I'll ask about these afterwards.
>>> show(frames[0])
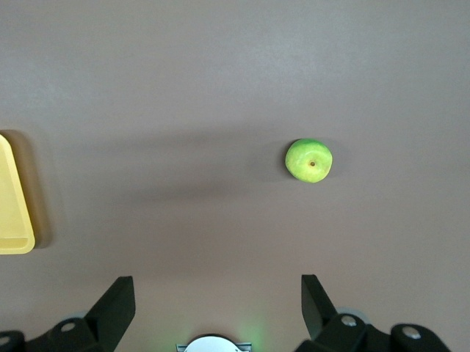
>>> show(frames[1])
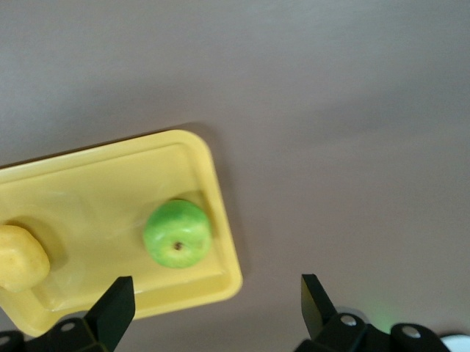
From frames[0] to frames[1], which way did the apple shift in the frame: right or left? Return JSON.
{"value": "left"}
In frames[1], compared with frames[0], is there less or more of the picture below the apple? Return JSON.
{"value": "less"}
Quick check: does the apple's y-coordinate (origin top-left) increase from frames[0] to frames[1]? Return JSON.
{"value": "yes"}
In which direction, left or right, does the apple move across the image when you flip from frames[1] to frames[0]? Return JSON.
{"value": "right"}
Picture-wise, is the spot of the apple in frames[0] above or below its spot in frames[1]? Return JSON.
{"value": "above"}
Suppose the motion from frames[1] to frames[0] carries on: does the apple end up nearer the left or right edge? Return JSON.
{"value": "right"}
